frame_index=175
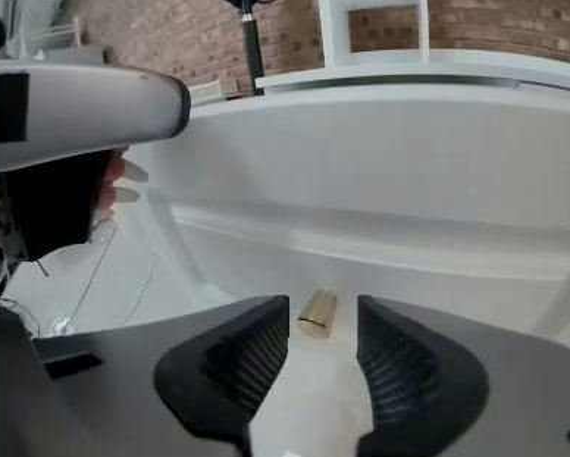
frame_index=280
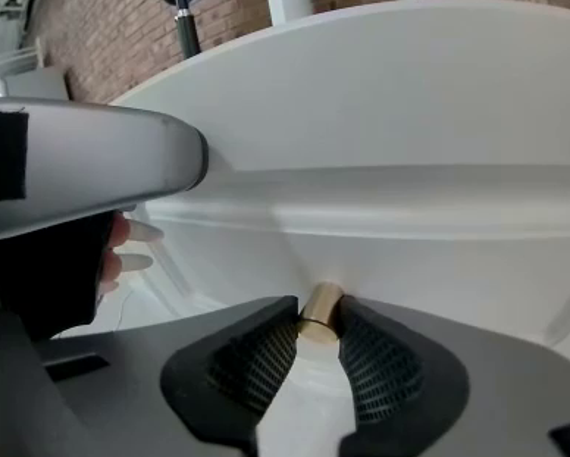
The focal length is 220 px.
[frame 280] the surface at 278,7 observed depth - 33.5 centimetres.
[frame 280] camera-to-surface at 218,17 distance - 64.1 centimetres.
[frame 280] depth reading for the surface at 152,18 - 73.8 centimetres.
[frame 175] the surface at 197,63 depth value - 109.3 centimetres.
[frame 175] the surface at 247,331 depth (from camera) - 8.5 centimetres.
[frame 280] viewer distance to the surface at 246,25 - 63.1 centimetres.
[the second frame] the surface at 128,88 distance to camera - 107.0 centimetres.
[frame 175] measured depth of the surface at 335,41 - 51.0 centimetres.
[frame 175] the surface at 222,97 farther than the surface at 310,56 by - 18.6 centimetres.
